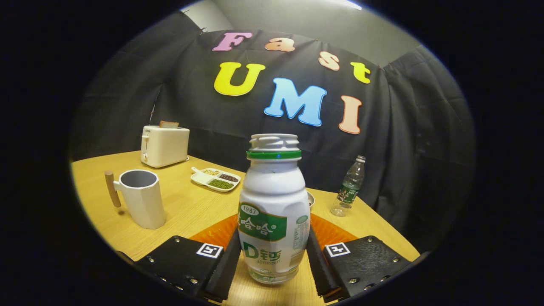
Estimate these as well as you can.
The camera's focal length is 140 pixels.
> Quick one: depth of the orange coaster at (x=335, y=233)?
Depth: 9.0 centimeters.
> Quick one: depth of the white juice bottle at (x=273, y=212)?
Depth: 8.1 centimeters.
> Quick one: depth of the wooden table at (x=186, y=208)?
Depth: 25.3 centimeters.
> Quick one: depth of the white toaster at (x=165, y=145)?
Depth: 40.9 centimeters.
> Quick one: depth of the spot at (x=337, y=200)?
Depth: 39.4 centimeters.
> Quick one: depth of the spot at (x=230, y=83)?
Depth: 70.5 centimeters.
